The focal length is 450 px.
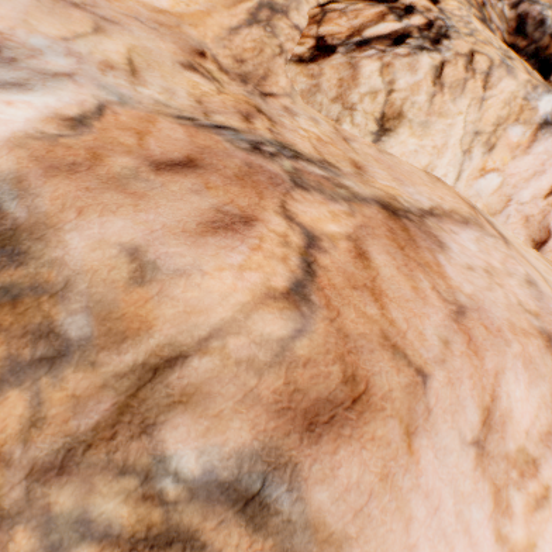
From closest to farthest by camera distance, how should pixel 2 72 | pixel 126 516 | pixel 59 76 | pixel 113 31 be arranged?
pixel 126 516 < pixel 2 72 < pixel 59 76 < pixel 113 31

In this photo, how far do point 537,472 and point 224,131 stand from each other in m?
2.94

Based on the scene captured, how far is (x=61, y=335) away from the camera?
2.04m

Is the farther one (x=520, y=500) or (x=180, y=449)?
(x=520, y=500)

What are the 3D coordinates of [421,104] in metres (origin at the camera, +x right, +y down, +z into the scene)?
(1.66, -1.97, 4.98)

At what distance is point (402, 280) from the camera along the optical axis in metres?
2.75

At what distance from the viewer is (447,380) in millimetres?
2278

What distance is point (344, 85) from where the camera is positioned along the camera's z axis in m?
5.01

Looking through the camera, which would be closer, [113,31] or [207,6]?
[113,31]

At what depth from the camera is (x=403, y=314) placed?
98.0 inches

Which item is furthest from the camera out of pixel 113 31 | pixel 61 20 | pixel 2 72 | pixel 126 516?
pixel 113 31

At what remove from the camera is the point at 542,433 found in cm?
274

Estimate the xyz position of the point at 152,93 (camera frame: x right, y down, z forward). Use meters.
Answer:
(-1.06, -1.57, 3.64)

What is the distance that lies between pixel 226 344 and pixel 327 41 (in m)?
4.70

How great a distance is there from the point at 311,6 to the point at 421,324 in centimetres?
530

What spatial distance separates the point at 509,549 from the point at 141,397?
1.85 meters

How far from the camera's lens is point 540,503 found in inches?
101

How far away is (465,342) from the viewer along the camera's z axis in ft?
8.34

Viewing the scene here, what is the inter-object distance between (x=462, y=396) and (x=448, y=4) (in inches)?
217

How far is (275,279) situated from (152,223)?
0.70 meters

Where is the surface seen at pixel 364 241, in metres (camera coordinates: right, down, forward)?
(0.56, -0.24, 2.92)

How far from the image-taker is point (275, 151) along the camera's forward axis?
11.5 feet

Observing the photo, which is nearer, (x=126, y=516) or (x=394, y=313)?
(x=126, y=516)
